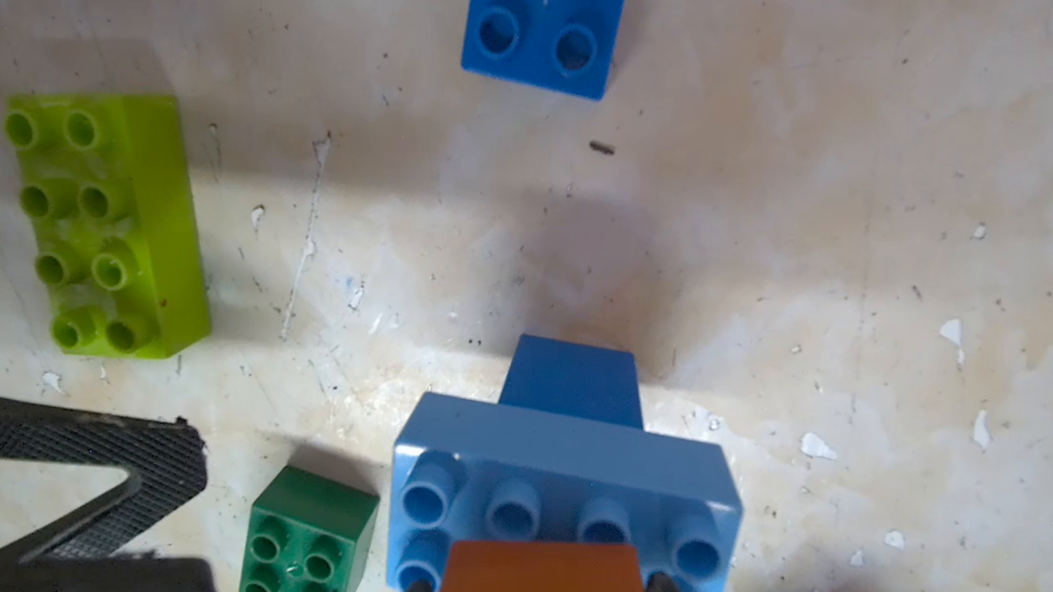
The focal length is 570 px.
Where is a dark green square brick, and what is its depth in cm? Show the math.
Position in the image: (307, 549)
Edges: (248, 527), (363, 568)
Size in pixels = √((363 - 248)² + (568 - 527)²) = 122 px
Actual size ≈ 3.4 cm
Depth = focal length · actual size / size in pixels = 570 · 3.4 / 122 = 15.9 cm
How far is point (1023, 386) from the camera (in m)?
0.145
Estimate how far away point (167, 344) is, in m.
0.151
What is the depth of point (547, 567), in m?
0.087
